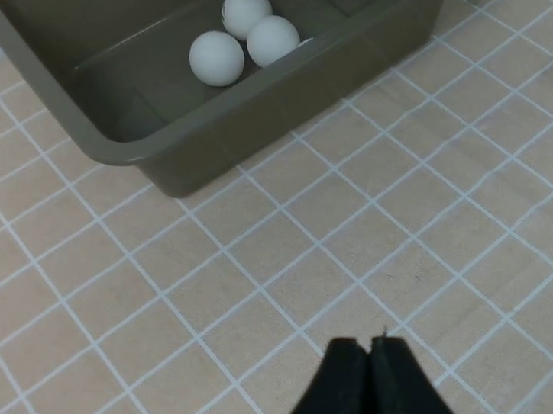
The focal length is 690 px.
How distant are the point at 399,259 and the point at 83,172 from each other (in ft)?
0.77

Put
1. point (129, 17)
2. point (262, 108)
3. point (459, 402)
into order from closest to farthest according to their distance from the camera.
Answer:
point (459, 402) → point (262, 108) → point (129, 17)

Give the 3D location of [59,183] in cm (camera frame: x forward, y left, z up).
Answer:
(50.7, 15.1, 1.6)

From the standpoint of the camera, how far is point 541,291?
0.40 meters

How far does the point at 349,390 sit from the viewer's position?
0.09 m

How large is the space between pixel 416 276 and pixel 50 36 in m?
0.33

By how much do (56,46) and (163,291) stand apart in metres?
0.23

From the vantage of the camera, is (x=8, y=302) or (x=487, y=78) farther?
(x=487, y=78)

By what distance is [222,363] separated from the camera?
16.03 inches

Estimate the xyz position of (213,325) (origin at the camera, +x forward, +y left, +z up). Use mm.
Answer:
(422, 38, -72)

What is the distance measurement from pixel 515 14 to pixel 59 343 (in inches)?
16.30

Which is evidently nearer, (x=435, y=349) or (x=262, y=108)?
(x=435, y=349)

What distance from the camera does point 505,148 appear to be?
1.530 ft

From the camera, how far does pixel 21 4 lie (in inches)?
20.53

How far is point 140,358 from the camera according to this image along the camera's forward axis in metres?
0.42

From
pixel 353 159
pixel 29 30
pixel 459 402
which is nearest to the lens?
pixel 459 402

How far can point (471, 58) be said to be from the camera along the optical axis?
0.52 metres

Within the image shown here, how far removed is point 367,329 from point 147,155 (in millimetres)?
161

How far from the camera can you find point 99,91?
55.0 centimetres

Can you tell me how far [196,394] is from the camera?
0.40 meters

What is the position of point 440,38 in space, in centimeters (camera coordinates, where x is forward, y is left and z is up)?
(53.8, -12.9, 13.4)

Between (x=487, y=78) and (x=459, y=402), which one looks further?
(x=487, y=78)

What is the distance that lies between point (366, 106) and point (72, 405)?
280mm
